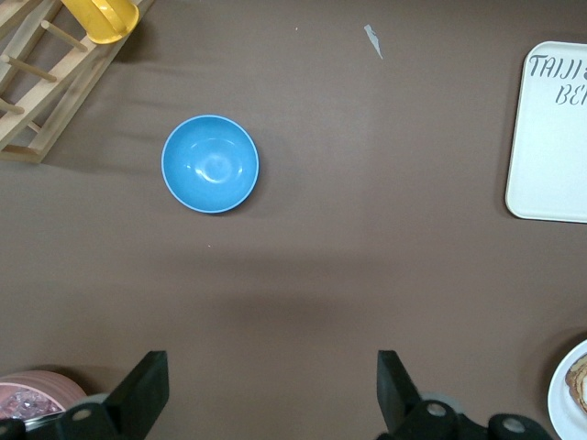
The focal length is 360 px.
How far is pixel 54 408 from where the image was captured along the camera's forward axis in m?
0.554

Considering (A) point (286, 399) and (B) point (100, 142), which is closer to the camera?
(B) point (100, 142)

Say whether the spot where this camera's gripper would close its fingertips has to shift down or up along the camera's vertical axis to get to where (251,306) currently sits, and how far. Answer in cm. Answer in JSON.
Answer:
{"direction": "down", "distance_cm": 7.0}

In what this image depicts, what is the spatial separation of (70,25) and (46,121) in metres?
0.146

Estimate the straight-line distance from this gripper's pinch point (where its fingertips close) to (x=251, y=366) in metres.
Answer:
0.455

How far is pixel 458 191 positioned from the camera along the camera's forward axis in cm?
55.5

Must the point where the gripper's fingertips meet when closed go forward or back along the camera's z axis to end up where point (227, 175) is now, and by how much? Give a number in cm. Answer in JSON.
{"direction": "forward", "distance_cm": 36.8}

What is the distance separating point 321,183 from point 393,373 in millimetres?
438

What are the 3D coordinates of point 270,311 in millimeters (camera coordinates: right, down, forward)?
(-43, 140, 571)

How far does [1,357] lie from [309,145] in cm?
60.2

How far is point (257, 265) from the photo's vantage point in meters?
0.562

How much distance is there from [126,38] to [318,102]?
0.970ft

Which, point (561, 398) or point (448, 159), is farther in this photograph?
point (561, 398)

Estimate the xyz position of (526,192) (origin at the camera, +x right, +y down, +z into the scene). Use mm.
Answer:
(361, -49, 555)

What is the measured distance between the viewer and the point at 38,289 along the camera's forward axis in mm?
560

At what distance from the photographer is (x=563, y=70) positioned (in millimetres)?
535

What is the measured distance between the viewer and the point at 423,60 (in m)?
0.531

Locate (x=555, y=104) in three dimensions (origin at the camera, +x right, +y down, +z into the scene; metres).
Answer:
(0.398, -0.183, 0.541)

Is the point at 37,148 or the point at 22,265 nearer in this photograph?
the point at 37,148

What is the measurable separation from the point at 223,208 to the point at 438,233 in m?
0.337

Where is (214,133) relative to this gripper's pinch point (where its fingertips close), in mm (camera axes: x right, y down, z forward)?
(-108, -193, 347)

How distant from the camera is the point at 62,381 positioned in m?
0.534

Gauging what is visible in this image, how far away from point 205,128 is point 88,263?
0.939 ft

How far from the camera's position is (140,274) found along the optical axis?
56.0 cm

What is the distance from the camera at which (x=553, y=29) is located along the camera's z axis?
1.738 feet
